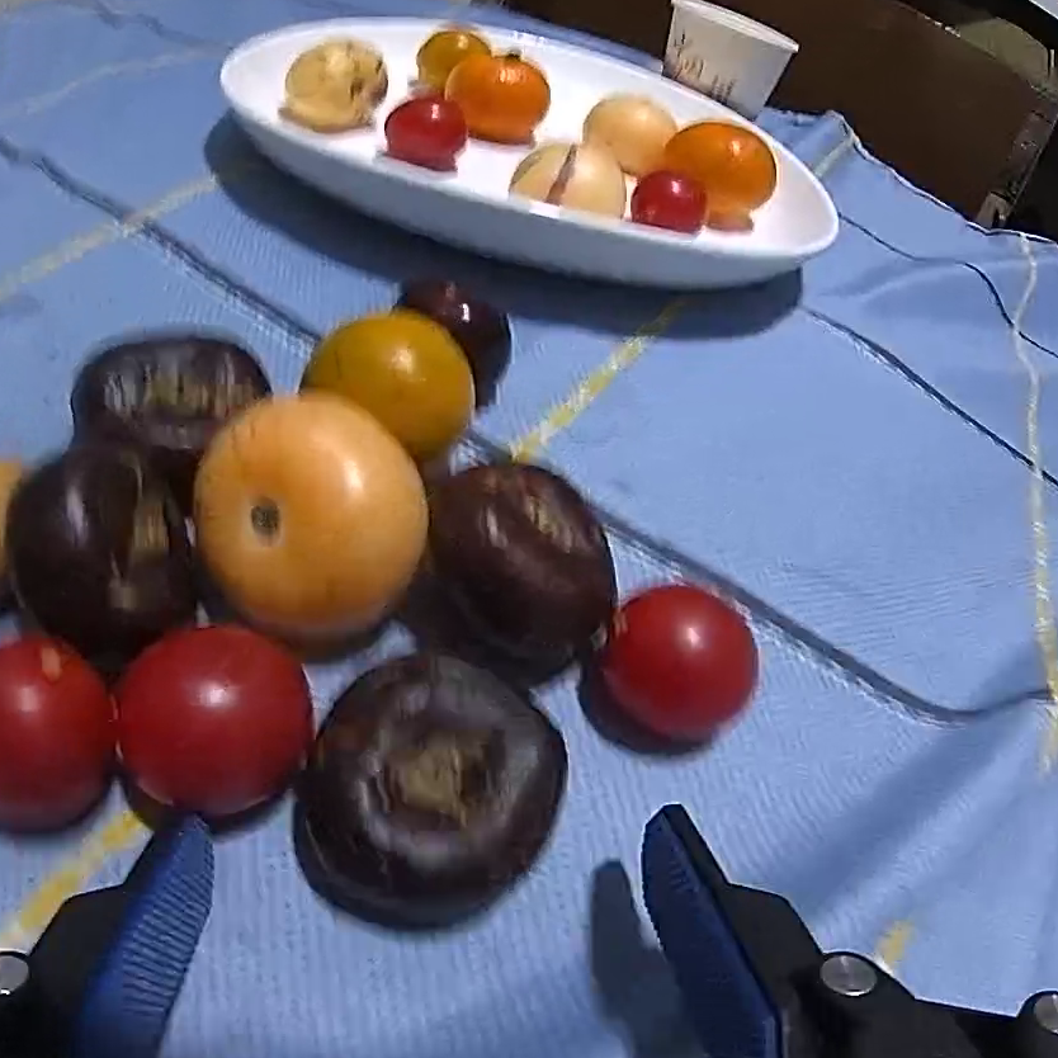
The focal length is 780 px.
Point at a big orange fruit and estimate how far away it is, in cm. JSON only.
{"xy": [307, 533], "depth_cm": 13.0}
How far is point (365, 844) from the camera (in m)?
0.111
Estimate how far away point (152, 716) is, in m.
0.110
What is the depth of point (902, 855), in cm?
12.2
